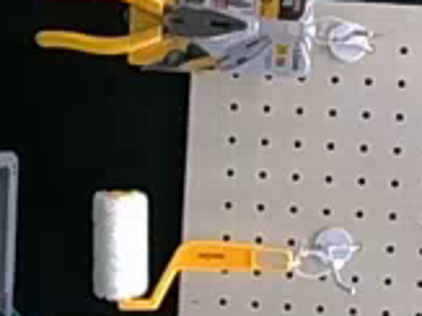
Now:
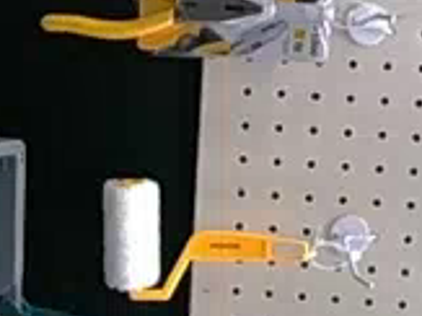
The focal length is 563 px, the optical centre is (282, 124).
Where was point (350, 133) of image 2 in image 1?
[333, 146]
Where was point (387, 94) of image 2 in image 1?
[368, 108]
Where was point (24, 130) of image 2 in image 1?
[16, 143]
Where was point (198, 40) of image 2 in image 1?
[185, 55]
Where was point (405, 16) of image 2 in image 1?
[383, 34]
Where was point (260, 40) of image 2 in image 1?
[245, 55]
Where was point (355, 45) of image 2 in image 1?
[337, 61]
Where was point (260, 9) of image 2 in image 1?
[244, 25]
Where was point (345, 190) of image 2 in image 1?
[329, 202]
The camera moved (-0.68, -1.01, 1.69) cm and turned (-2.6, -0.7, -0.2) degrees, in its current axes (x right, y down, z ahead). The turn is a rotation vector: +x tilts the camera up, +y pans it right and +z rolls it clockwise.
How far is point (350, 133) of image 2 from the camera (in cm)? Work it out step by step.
Match in image 1: (333, 146)
Lens distortion: small
With the camera's turn undone = (333, 146) rotated by (2.6, 0.7, 0.2) degrees = (340, 121)
Parallax in y = 121 - 133 = -12 px
Pixels from centre = 121 - 124 = -3 px
Depth = (focal length × move down - pixels from centre × move ahead) / parallax = (563 × (-1.01) - (-3) × 1.69) / (-12) = (-568.63 - (-5.07)) / (-12) = -563.56 / (-12) = 47.0 cm
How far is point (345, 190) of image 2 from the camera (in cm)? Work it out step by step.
Match in image 1: (329, 202)
Lens distortion: small
With the camera's turn undone = (329, 202) rotated by (2.6, 0.7, 0.2) degrees = (335, 176)
Parallax in y = 176 - 190 = -14 px
Pixels from centre = 176 - 124 = 52 px
Depth = (focal length × move down - pixels from centre × move ahead) / parallax = (563 × (-1.01) - 52 × 1.69) / (-14) = (-568.63 - 87.88) / (-14) = -656.51 / (-14) = 46.9 cm
